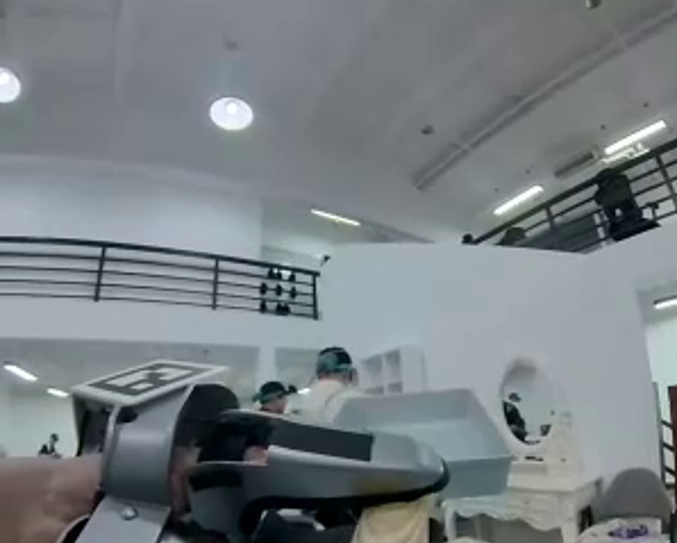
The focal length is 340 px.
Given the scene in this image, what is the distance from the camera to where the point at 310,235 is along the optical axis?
6.89 meters

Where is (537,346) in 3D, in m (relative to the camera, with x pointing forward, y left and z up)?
(2.093, -1.357, -0.448)

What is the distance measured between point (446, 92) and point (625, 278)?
461.2cm

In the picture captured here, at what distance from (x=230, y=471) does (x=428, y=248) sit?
3.35 metres

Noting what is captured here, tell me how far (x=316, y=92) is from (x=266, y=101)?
0.74 meters

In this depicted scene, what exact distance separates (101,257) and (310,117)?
366.1 centimetres

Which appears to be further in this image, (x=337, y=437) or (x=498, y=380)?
(x=498, y=380)

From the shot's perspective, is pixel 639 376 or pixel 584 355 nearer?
pixel 639 376

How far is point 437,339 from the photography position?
9.430ft

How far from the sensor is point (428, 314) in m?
3.06

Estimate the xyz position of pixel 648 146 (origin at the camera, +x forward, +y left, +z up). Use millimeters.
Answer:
(4925, -5272, 2644)

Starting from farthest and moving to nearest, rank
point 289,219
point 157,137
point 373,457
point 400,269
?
1. point 289,219
2. point 157,137
3. point 400,269
4. point 373,457

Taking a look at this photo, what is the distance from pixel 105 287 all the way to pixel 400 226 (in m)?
5.21

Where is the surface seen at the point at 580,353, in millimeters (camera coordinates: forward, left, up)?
(1840, -1531, -432)

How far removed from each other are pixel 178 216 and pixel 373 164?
12.405 feet

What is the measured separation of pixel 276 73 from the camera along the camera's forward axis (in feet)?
16.12

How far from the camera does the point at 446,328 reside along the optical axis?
282.1 cm

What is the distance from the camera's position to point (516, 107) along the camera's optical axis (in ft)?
17.94

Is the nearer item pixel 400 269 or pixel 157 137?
pixel 400 269

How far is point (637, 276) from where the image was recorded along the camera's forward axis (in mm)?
2974

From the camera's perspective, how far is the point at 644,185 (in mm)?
3068

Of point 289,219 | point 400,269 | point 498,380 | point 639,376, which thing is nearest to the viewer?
point 639,376

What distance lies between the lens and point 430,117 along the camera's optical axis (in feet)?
19.27
